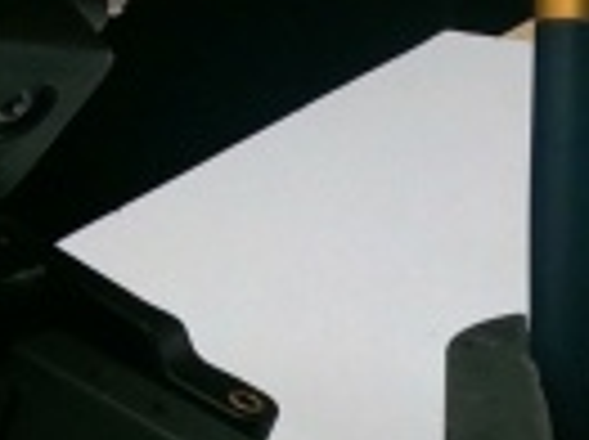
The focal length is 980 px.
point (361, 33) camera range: 59 in
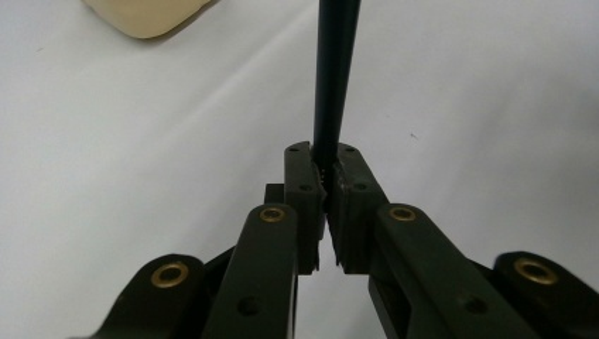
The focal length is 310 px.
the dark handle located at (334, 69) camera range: 3 in
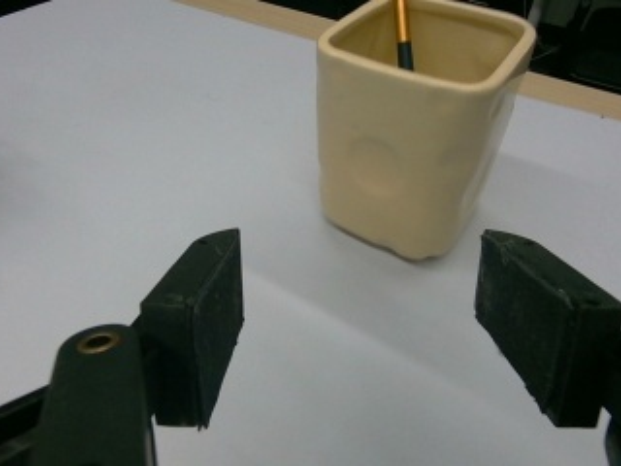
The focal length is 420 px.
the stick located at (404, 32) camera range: 8 in
